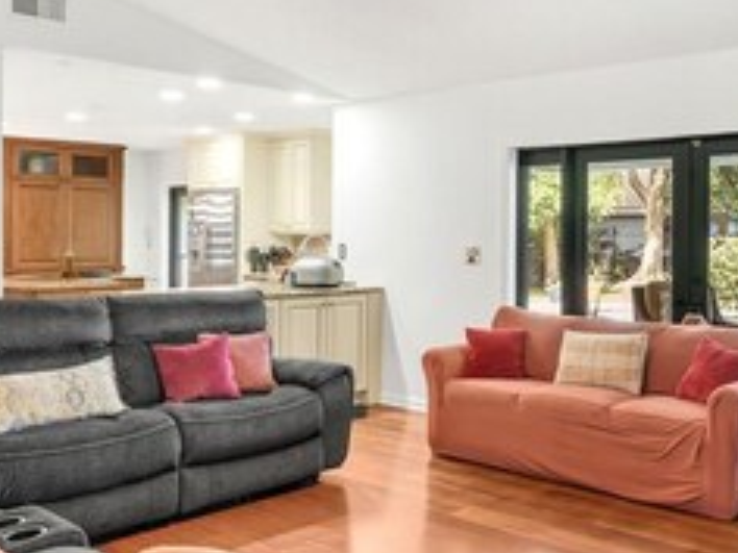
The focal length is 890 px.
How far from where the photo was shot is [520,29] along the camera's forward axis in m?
4.80

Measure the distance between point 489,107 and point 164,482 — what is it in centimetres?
307

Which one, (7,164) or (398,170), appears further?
(7,164)

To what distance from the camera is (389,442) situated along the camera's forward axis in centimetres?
556

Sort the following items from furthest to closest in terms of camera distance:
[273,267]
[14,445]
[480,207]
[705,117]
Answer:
[273,267], [480,207], [705,117], [14,445]

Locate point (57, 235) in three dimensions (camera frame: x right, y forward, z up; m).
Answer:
(-3.03, 9.68, 0.46)

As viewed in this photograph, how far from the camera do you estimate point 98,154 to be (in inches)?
396

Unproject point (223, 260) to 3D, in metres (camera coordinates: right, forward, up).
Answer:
(-1.36, 9.22, 0.19)

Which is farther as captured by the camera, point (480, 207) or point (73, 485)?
point (480, 207)

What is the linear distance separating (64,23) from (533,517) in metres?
3.74

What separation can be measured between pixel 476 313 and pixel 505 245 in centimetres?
52

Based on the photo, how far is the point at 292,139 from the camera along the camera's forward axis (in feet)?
28.1

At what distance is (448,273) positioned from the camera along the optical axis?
6098 mm

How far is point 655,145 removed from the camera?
16.5ft

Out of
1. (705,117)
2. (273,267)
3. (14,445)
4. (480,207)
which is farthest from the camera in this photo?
(273,267)

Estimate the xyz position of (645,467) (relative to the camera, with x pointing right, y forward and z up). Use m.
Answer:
(1.29, 4.02, -0.88)

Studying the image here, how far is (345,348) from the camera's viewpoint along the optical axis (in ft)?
20.8

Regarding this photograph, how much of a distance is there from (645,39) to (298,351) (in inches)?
120

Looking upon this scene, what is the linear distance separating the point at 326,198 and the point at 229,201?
1271 mm

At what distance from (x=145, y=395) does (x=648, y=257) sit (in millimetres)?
2854

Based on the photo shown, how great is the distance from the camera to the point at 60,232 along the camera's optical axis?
9.70 metres

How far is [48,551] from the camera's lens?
2.60 meters

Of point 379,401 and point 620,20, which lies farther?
point 379,401
